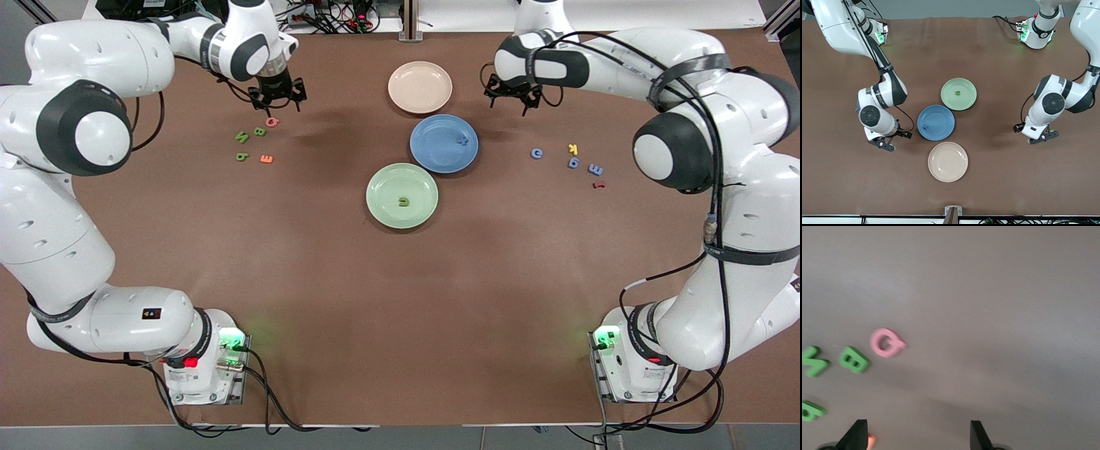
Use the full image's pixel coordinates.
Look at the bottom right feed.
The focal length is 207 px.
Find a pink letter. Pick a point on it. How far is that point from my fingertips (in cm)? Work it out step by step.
Where the fingertips would meet: pixel (918, 434), depth ≈ 16.4 cm
Pink letter: pixel (886, 341), depth ≈ 24.6 cm
Ahead = object depth - fingertip depth = 24.6 - 16.4 = 8.2 cm
Right of the fingertips ≈ -4.3 cm
Down from the fingertips ≈ -7.9 cm
Straight-line distance = √(ahead² + right² + down²) = √(8.2² + (-4.3)² + (-7.9)²) = 12.2 cm
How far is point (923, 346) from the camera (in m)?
0.243
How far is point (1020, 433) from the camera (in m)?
0.249
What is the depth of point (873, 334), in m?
0.247
